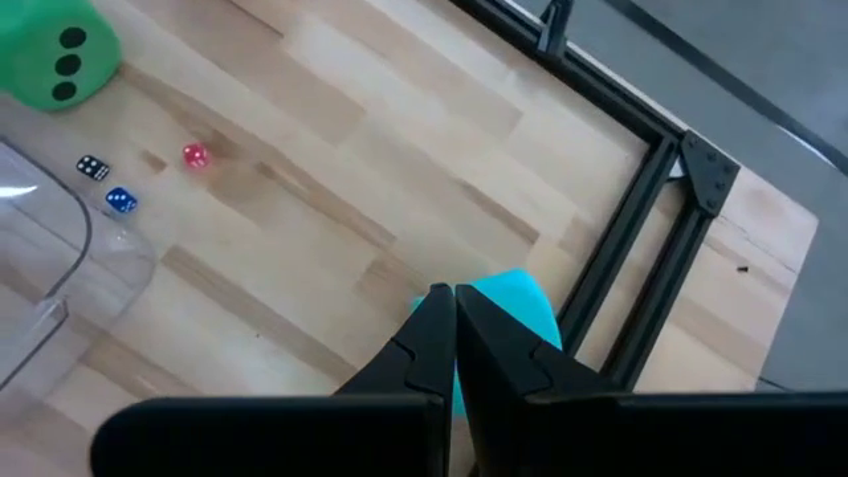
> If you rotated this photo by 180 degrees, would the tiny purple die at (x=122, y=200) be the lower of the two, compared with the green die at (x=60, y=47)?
no
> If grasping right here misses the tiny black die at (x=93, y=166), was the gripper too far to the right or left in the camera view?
right
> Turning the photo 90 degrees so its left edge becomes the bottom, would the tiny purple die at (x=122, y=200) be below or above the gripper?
below
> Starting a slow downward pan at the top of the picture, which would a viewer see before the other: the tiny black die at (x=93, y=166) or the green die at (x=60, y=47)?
the green die
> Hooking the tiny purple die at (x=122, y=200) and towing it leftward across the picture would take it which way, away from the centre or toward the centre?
away from the centre
